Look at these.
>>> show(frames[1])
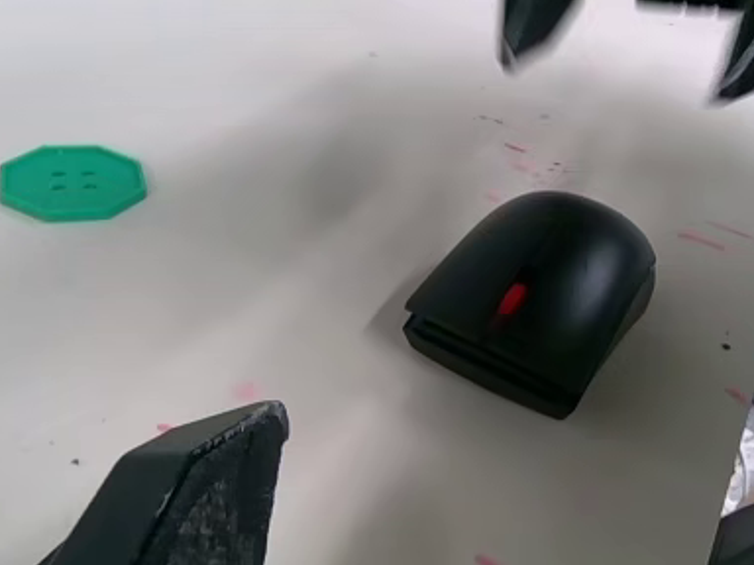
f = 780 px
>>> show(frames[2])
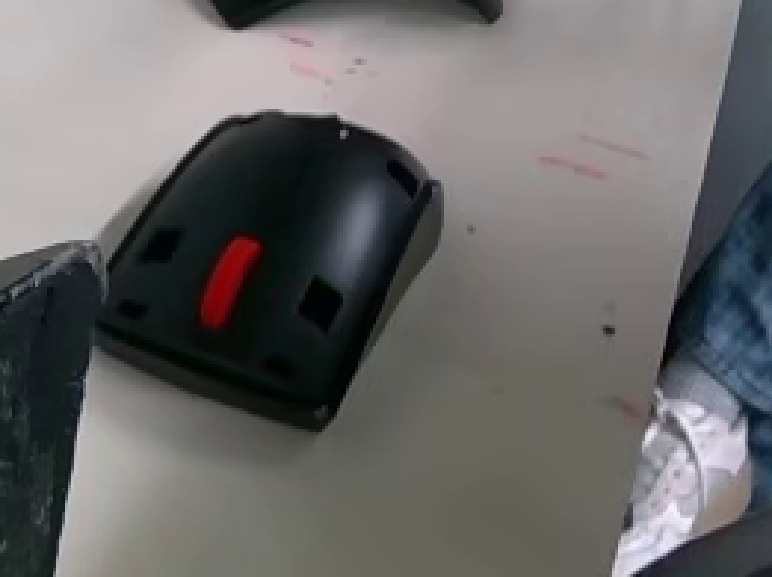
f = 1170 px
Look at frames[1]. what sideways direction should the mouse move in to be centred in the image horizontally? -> Left
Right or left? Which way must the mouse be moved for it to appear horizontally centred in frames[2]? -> Right
